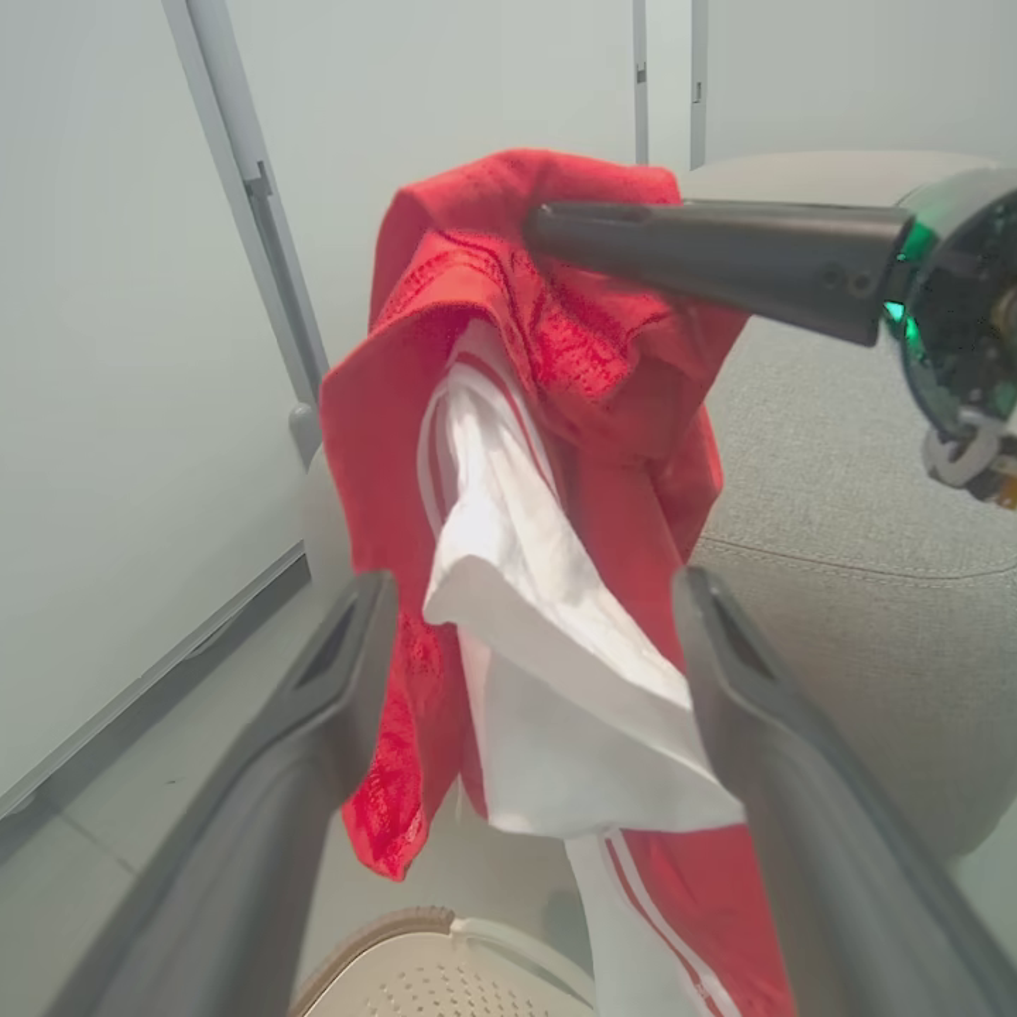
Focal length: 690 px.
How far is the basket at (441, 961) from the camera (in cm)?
42.8
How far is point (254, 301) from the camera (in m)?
0.778
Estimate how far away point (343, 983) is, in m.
0.420
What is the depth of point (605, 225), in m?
0.149
